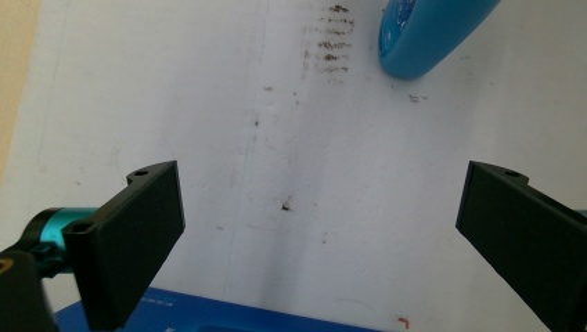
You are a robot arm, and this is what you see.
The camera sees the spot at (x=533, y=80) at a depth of 26 cm.
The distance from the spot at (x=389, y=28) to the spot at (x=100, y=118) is 25 cm.
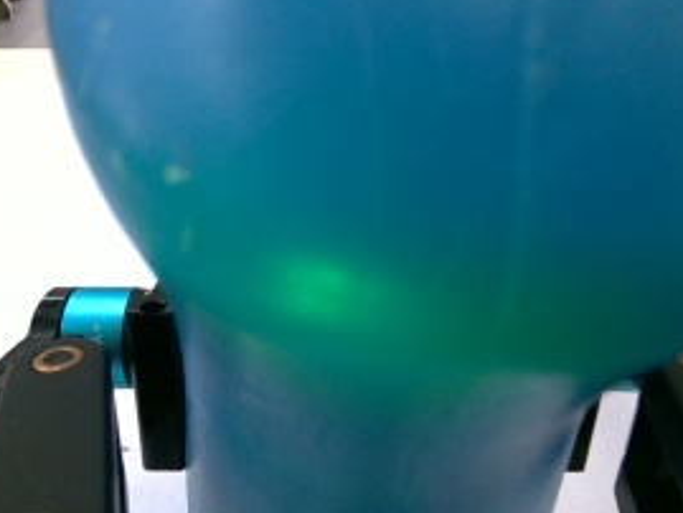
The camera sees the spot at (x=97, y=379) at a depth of 7 cm.
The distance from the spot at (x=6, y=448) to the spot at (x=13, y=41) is 230 cm.
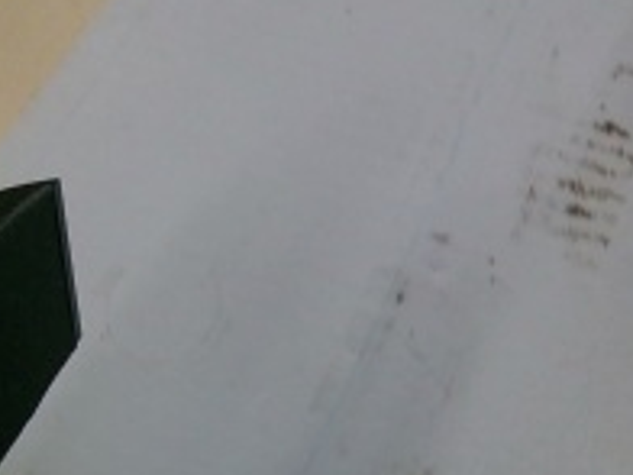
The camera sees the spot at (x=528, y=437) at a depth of 27 cm.
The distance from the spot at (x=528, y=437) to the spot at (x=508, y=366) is 3 cm.
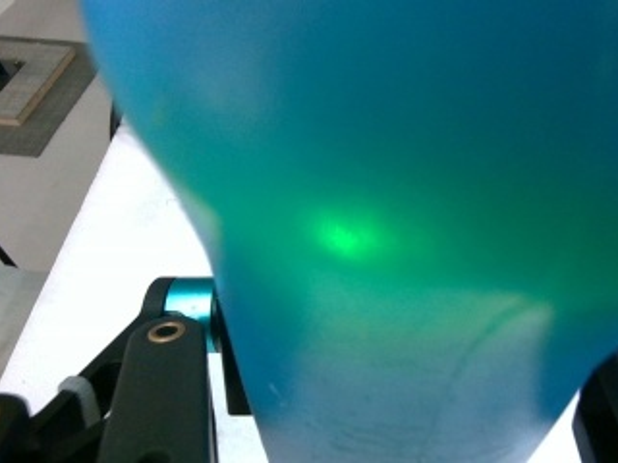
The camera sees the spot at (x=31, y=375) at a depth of 23 cm.
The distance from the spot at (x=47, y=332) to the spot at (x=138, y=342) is 21 cm.
